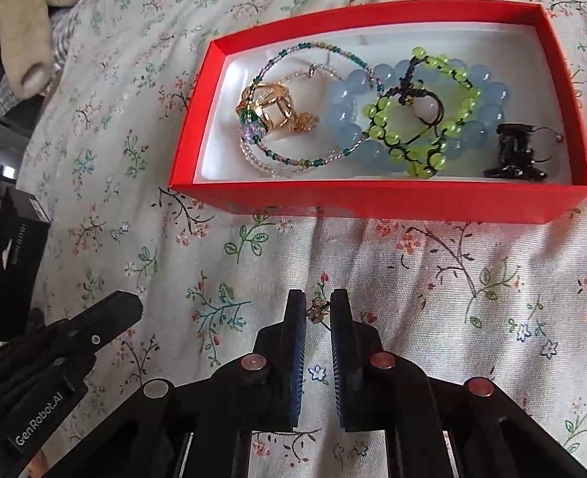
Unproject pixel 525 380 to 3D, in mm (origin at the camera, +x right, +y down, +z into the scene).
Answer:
(106, 69, 109)

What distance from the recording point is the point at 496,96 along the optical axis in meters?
0.100

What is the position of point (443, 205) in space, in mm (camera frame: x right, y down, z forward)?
(59, -13, 116)

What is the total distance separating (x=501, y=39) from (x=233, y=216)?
0.179 m

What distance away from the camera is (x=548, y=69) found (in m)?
0.088

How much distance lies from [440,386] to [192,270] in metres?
0.164

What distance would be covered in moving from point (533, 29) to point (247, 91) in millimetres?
145

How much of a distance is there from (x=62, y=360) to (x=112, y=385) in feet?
0.317

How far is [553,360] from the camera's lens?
0.105 meters

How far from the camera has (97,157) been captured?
260mm

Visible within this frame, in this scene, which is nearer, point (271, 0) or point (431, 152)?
point (431, 152)

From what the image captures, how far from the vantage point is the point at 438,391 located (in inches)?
2.69

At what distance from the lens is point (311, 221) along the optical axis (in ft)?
0.572

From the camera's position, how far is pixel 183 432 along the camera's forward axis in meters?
0.066

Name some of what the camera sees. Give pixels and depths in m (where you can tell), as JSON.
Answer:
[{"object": "red jewelry box", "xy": [380, 200], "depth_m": 0.121}, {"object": "small gold earring", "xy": [316, 309], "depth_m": 0.164}, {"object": "blue bead bracelet", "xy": [355, 117]}, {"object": "green bead bracelet", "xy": [416, 158]}, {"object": "gold ring", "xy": [272, 109]}, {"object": "thin beaded necklace", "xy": [313, 160]}]

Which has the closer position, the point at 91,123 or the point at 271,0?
the point at 271,0

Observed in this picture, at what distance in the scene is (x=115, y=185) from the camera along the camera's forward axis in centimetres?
24.0

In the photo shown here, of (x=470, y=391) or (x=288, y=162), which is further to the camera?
(x=288, y=162)
